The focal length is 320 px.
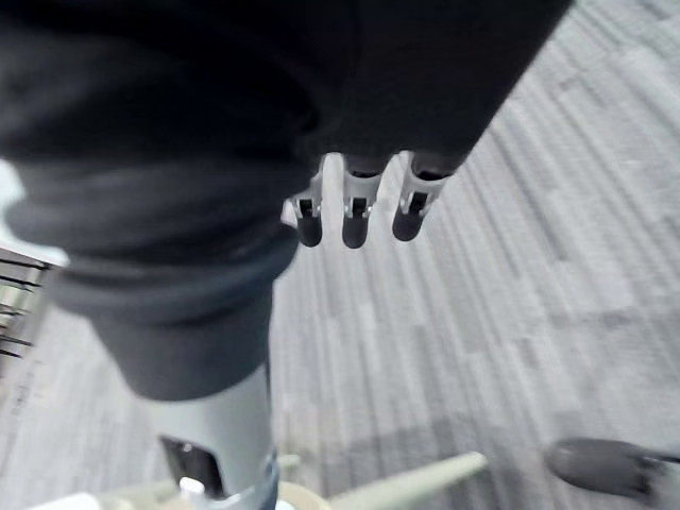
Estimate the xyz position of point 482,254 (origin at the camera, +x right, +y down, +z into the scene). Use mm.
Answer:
(288, -30, 617)

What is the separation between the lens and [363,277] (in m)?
0.778

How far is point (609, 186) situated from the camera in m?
0.522

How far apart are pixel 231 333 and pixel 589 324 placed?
23.37 inches

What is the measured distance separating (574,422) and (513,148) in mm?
498

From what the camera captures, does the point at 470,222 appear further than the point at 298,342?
No

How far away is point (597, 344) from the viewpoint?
47.3cm

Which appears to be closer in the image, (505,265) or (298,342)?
(505,265)

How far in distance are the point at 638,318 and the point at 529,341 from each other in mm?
142

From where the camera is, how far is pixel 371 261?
2.555 ft

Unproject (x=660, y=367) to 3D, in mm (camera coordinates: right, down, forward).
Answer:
(438, 129, 423)

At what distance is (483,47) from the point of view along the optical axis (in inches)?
1.90

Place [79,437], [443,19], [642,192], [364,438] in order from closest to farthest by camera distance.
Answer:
1. [443,19]
2. [642,192]
3. [364,438]
4. [79,437]

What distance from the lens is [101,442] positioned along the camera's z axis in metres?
1.304

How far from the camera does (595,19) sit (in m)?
0.616

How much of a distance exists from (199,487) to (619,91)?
80.3 centimetres

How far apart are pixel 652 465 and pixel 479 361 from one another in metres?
0.240

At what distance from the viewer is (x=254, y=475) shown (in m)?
0.099

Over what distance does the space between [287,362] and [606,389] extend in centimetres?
64.6

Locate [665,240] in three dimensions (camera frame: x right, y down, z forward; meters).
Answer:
(0.482, -0.043, 0.459)

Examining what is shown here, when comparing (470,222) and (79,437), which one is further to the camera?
(79,437)

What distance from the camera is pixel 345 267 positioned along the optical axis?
82.4 centimetres

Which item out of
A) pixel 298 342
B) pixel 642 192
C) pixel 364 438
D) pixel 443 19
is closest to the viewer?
pixel 443 19
